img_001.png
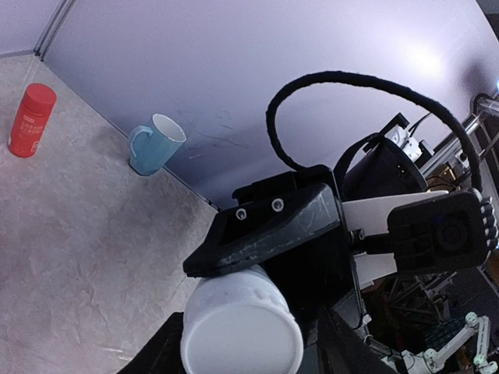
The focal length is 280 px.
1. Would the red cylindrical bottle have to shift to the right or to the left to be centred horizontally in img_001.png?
right
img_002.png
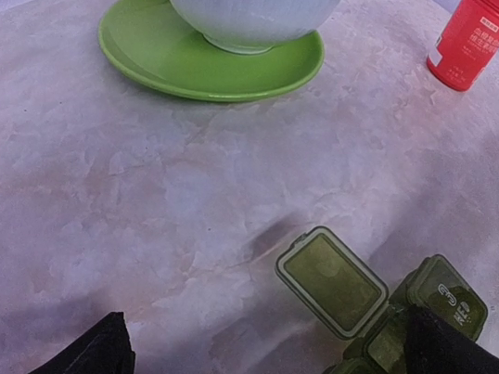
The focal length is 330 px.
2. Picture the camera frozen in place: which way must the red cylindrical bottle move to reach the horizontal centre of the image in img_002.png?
left
